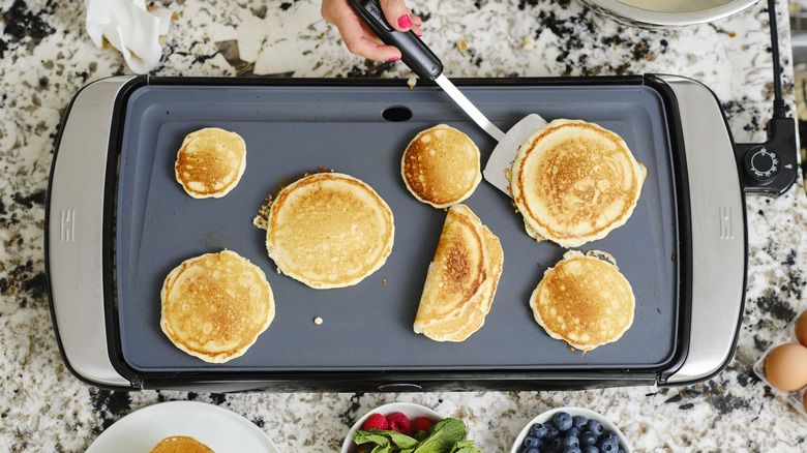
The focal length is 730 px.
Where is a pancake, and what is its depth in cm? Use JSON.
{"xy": [575, 182], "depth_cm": 66.8}
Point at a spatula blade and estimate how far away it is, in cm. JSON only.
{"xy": [510, 151], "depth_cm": 67.9}
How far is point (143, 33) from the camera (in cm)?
72.1
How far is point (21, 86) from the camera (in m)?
0.747
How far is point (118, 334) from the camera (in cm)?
65.6
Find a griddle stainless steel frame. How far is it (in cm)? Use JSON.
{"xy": [97, 276], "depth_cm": 64.5}
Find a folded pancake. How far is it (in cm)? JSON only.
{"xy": [459, 278], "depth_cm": 65.2}
